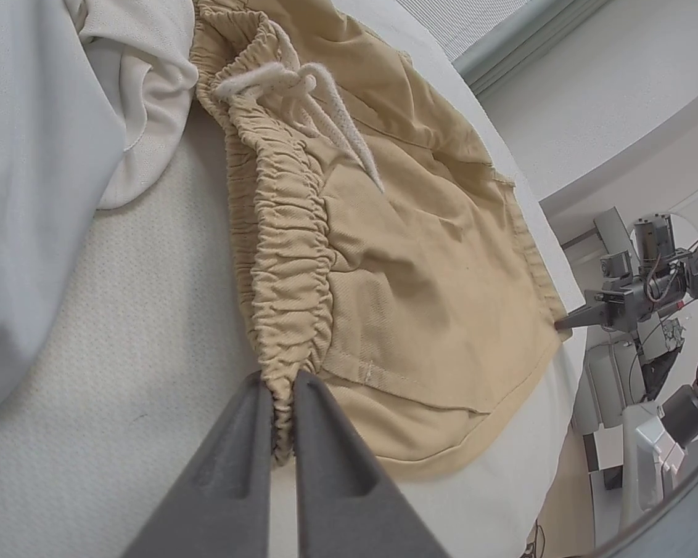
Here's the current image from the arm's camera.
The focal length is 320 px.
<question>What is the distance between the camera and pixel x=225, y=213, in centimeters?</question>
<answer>12.2</answer>
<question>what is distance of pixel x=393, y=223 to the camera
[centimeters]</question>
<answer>13.9</answer>
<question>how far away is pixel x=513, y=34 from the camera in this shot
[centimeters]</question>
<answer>135.5</answer>
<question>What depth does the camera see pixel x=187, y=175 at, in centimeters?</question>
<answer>11.3</answer>
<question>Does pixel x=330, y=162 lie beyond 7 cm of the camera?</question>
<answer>Yes.</answer>
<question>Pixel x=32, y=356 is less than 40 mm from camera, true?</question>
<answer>No.</answer>
